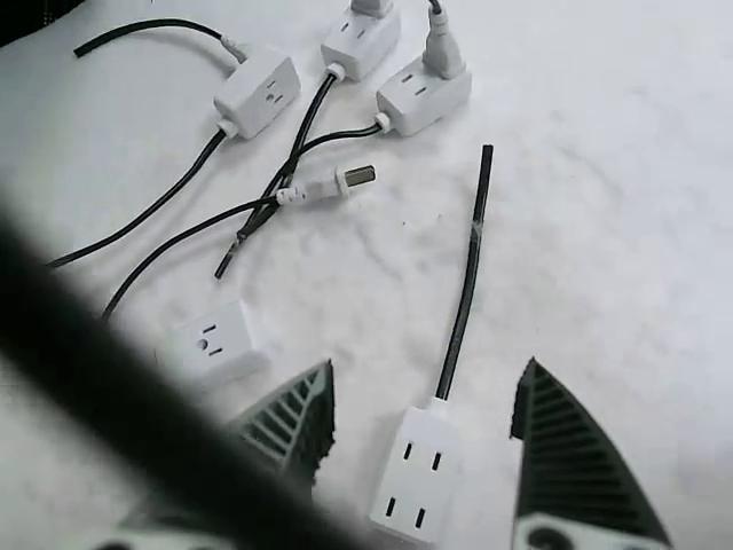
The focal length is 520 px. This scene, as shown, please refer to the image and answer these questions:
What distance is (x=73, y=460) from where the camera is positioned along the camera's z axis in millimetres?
228

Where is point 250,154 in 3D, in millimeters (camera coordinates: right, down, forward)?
(-53, -57, 262)

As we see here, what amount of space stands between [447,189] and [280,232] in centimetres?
8.0

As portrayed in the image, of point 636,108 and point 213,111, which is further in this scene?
point 213,111

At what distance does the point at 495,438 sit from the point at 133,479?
15.1cm

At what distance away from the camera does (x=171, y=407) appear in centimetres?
23.0

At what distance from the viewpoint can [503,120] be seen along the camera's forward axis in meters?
0.243

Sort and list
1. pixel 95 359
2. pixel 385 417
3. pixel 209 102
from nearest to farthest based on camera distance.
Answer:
pixel 385 417 → pixel 95 359 → pixel 209 102

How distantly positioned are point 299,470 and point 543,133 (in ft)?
0.649

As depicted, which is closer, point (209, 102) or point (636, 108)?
point (636, 108)

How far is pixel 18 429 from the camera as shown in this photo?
23.7 centimetres

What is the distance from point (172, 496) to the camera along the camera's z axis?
0.272 feet

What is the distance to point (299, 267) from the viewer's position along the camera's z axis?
0.772ft

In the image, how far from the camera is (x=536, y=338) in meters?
0.213

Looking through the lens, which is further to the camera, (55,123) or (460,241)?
(55,123)

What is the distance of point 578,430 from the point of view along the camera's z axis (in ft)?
0.313

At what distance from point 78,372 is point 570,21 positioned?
11.28 inches

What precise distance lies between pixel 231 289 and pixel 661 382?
0.182 m

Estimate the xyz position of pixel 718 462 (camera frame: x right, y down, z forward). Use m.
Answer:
(0.135, 0.072, 0.193)

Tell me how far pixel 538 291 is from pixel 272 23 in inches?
8.01

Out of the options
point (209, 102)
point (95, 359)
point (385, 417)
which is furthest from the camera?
point (209, 102)

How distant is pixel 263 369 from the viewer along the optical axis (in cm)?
22.6

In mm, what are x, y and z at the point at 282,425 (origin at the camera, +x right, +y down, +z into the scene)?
(-14, 30, 101)
